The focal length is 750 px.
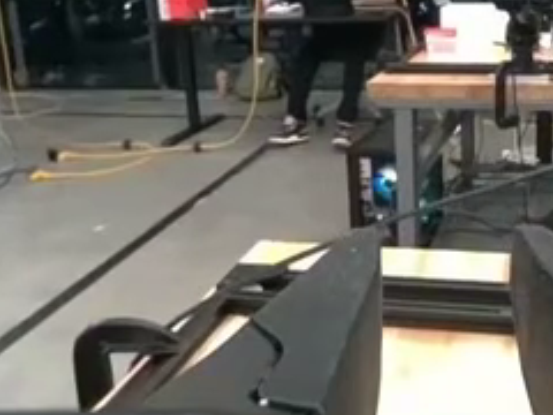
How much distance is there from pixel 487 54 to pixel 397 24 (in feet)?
6.153

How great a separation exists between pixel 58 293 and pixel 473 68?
6.033 feet

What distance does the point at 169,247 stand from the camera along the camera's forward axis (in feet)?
10.552

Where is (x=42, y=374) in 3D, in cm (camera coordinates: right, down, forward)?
(-69.7, 50.0, 244.9)

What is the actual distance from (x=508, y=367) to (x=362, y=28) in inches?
140.54

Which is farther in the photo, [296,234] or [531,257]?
[296,234]

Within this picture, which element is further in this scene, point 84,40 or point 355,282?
point 84,40

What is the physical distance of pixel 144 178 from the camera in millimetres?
4247

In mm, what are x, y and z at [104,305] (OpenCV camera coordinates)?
(-588, 336, 2775)

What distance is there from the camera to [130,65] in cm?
564.6

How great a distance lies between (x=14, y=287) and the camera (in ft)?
10.132

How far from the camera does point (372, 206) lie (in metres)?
2.584

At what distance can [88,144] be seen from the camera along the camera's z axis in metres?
4.851

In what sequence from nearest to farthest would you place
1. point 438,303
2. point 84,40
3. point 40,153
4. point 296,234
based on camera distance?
point 438,303, point 296,234, point 40,153, point 84,40

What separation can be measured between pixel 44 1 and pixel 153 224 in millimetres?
2863

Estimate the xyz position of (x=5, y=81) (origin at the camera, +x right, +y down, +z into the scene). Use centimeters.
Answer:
(-196.9, -93.9, 576.0)

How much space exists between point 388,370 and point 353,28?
3.570m

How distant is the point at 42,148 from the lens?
4824 millimetres

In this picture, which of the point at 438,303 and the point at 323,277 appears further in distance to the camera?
the point at 438,303

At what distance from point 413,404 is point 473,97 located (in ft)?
4.333

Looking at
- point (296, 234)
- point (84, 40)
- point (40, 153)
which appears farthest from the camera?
point (84, 40)

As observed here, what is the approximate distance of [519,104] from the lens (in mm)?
1767

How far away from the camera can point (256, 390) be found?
63mm
